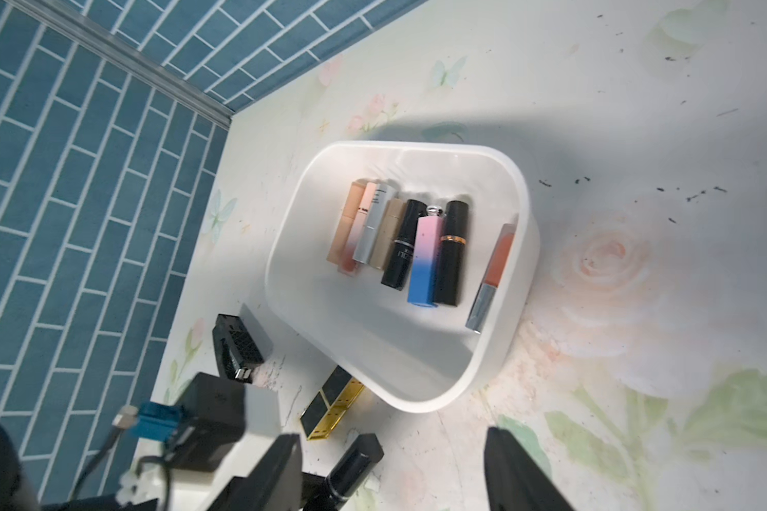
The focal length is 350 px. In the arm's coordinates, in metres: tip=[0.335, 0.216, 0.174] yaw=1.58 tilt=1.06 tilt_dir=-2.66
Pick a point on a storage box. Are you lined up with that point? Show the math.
Storage box: at (522, 195)
Going straight down, the gripper lands at: (555, 430)
Gap right in the picture ≈ 0.021 m, after correcting for the viewing angle (in raw pixels, the point is left of the landing spot)
Gap up in the picture ≈ 0.116 m
Picture right, in the arm's axes = (cos(yaw), sin(yaw)) = (cos(1.58), sin(1.58)) = (-0.009, 1.000)
Picture up, in the arm's axes = (-sin(yaw), cos(yaw)) = (-1.000, -0.009)
Move = gap right * picture right + gap up * picture up = 0.021 * (-0.009, 1.000) + 0.116 * (-1.000, -0.009) = (-0.116, 0.020) m
Goal = tip + move = (0.335, 0.216) + (-0.116, 0.020) = (0.219, 0.236) m
Distance to move = sqrt((-0.116)^2 + 0.020^2) = 0.118 m
Lined up (within 0.02 m)? 0.118 >= 0.02, so no
